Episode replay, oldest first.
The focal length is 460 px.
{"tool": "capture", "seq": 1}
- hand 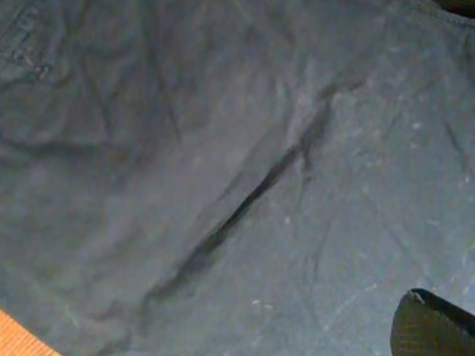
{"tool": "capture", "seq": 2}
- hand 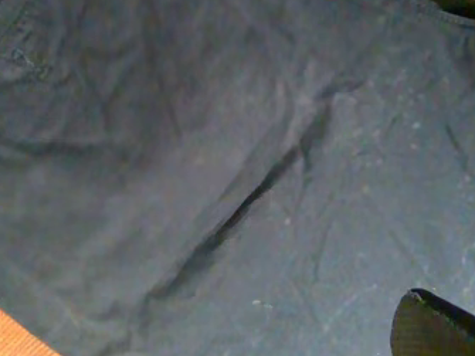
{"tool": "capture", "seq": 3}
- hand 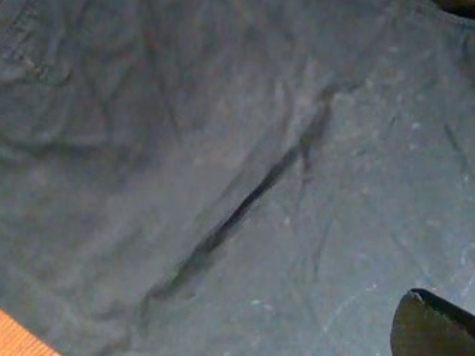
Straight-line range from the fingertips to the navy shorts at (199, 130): 16.7 cm.
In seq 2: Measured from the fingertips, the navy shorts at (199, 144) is 16.6 cm away.
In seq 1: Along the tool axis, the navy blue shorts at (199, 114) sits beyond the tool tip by 16.6 cm.
